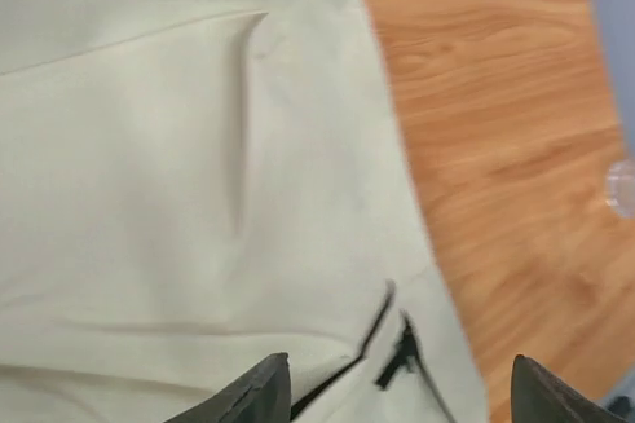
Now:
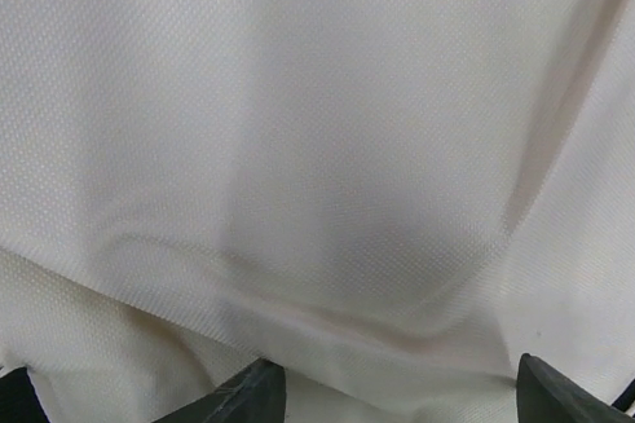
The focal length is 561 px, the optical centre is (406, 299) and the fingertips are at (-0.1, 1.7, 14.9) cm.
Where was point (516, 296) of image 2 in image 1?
[272, 282]
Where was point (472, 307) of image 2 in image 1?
[246, 295]
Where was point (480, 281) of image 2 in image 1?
[241, 278]
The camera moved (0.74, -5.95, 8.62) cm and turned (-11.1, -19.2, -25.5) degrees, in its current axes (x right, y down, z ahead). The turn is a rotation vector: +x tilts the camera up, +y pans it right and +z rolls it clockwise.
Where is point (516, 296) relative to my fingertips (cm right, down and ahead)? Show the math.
In image 1: (272, 282)
Lens distortion: small
Corrected for the turn = (272, 282) rotated by (11.1, 19.2, 25.5) degrees = (501, 160)
Parallax in y = 160 - 296 = -136 px
Pixels from centre = 160 - 299 = -139 px
Depth = (focal length × move down - pixels from centre × move ahead) / parallax = (561 × (-5.95) - (-139) × 8.62) / (-136) = (-3337.95 - (-1198.18)) / (-136) = -2139.77 / (-136) = 15.7 cm
Right of the camera = (x - centre x) × depth / focal length = (516 - 406) × 15.7 / 561 = 3.1 cm
Down from the camera = (y - centre y) × depth / focal length = (296 - 299) × 15.7 / 561 = -0.1 cm
From the fingertips = (right, down, depth) - fingertips = (3.1, -0.1, 15.7) - (-0.1, 1.7, 14.9) = (3.2, -1.8, 0.8) cm
Between the fingers? no
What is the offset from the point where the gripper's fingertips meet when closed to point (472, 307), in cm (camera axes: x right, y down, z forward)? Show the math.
In image 1: (246, 295)
Lens distortion: small
Corrected for the turn = (246, 295) rotated by (11.1, 19.2, 25.5) degrees = (472, 162)
Parallax in y = 162 - 307 = -145 px
Pixels from centre = 162 - 299 = -137 px
Depth = (focal length × move down - pixels from centre × move ahead) / parallax = (561 × (-5.95) - (-137) × 8.62) / (-145) = (-3337.95 - (-1180.94)) / (-145) = -2157.01 / (-145) = 14.9 cm
Right of the camera = (x - centre x) × depth / focal length = (472 - 406) × 14.9 / 561 = 1.8 cm
Down from the camera = (y - centre y) × depth / focal length = (307 - 299) × 14.9 / 561 = 0.2 cm
From the fingertips = (right, down, depth) - fingertips = (1.8, 0.2, 14.9) - (-0.1, 1.7, 14.9) = (1.9, -1.5, 0.0) cm
Between the fingers? maybe
